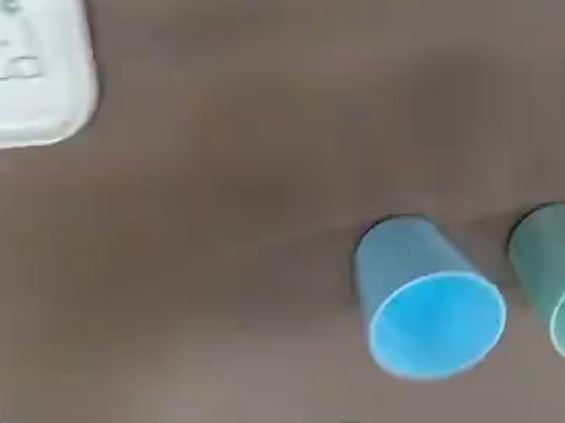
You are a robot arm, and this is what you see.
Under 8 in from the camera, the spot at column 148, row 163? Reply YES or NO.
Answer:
NO.
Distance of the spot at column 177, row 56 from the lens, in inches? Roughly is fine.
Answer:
Approximately 13 in.
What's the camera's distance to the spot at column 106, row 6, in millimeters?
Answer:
Approximately 320 mm.
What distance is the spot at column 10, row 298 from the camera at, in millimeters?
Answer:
Approximately 396 mm.
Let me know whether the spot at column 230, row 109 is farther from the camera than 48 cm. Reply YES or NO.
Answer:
NO.
